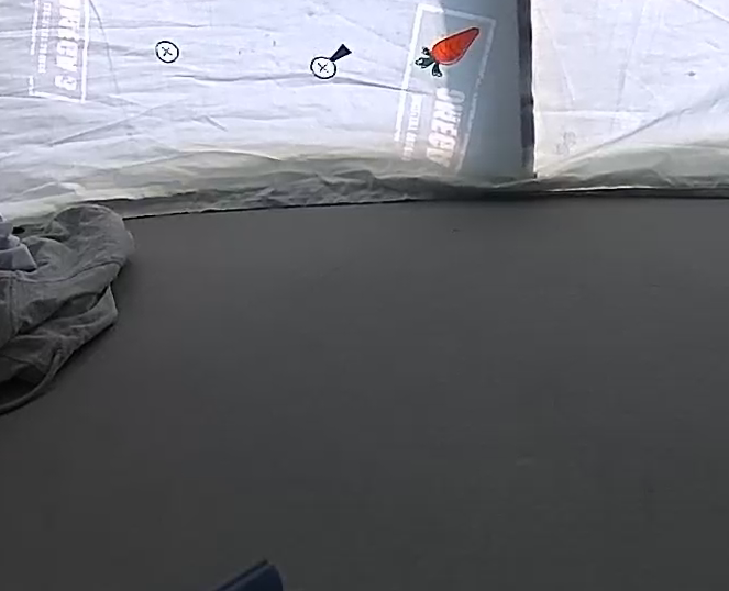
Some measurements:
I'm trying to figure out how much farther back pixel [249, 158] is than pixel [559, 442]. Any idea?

45.0 cm.

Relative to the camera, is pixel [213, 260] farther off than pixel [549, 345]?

yes

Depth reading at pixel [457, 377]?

I'd estimate 61.7 cm.

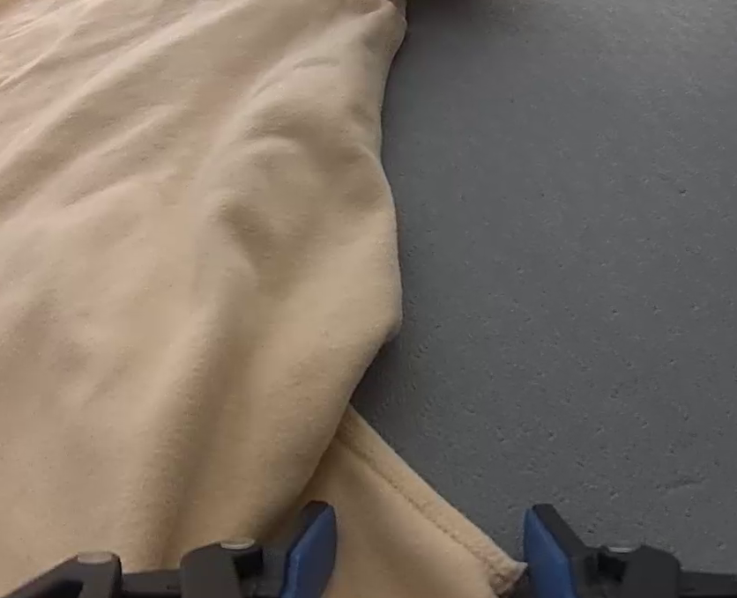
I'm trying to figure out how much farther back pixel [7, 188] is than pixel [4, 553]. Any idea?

7.8 cm.

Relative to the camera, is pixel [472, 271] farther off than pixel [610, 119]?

no

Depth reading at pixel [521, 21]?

I'd estimate 28.2 cm.

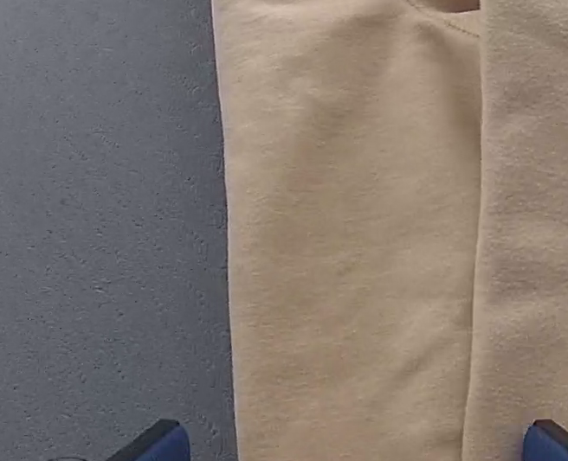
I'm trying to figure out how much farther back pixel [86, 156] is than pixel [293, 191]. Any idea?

4.5 cm.

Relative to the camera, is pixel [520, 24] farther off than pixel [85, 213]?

no

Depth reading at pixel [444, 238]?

I'd estimate 17.2 cm.

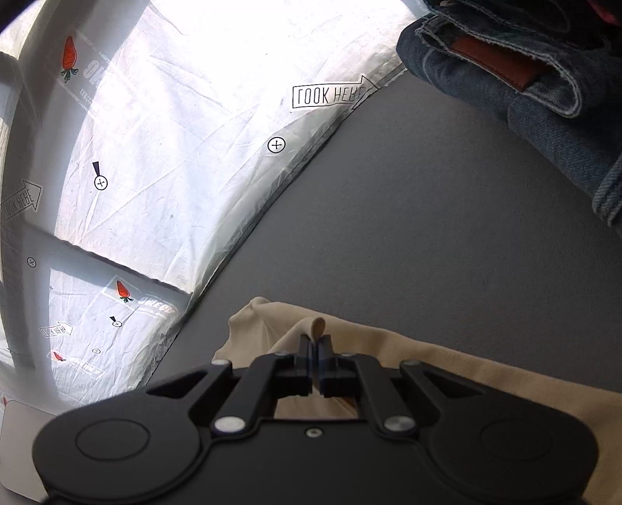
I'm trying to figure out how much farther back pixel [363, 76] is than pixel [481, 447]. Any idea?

33.6 cm.

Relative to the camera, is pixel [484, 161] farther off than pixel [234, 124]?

no

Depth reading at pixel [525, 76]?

I'd estimate 9.6 cm.

